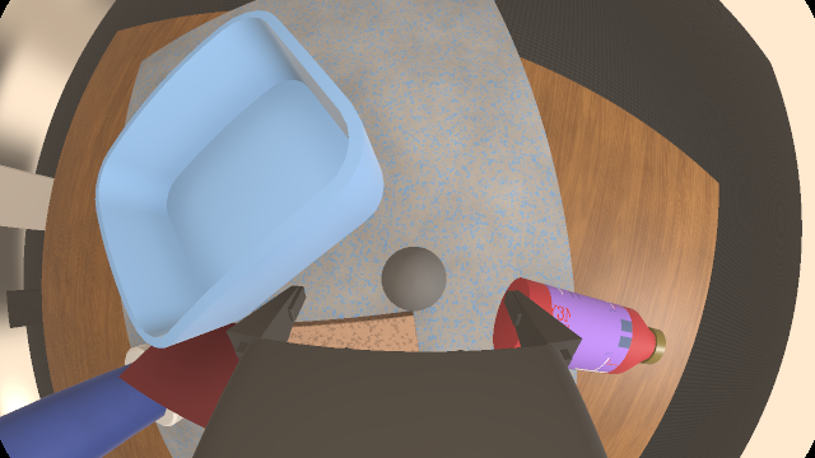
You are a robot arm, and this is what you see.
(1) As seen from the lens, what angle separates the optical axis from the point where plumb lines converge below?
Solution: Around 4°
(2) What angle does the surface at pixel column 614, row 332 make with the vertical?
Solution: Around 72°
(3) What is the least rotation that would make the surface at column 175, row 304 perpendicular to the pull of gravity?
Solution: Around 90°
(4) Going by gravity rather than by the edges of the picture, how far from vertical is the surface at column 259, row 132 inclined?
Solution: Around 90°
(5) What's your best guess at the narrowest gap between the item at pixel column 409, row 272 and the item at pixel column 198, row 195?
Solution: Around 3.1 centimeters
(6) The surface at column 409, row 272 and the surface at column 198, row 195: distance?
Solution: Around 19.4 centimeters
